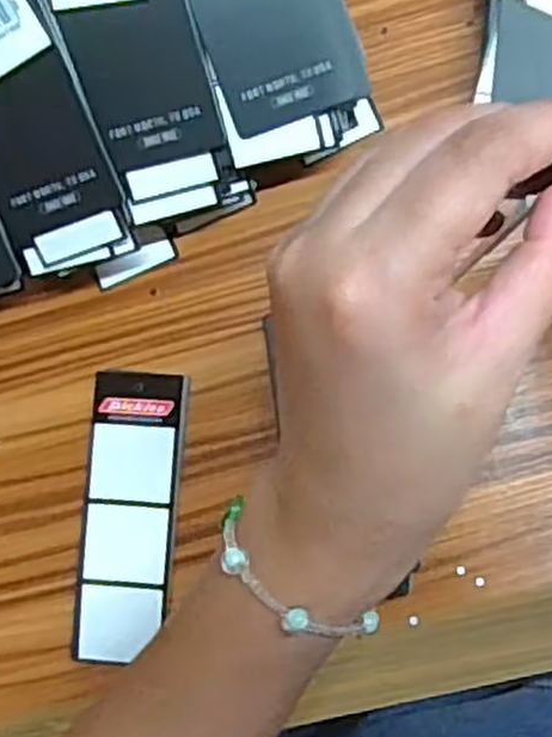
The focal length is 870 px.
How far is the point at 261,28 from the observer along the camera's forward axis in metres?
0.334

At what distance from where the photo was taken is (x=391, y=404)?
0.198m

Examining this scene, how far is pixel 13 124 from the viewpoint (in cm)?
34.7

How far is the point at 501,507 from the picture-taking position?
34.4 centimetres

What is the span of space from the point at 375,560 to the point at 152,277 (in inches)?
7.70

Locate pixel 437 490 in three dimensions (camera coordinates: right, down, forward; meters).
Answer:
(0.041, 0.031, 0.215)

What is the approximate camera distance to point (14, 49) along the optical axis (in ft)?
1.101

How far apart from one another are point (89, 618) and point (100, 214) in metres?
0.164

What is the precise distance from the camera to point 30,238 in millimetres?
361

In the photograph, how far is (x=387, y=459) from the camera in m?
0.207

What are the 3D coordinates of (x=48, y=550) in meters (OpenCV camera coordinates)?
(-0.096, 0.078, 0.377)

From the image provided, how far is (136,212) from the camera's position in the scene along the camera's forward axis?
0.357 m

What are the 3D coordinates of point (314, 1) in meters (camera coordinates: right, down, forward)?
(0.015, -0.135, 0.332)

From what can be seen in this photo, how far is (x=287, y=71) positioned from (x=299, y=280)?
0.559 ft

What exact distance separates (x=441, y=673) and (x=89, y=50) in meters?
0.275

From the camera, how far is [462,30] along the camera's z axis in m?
0.367
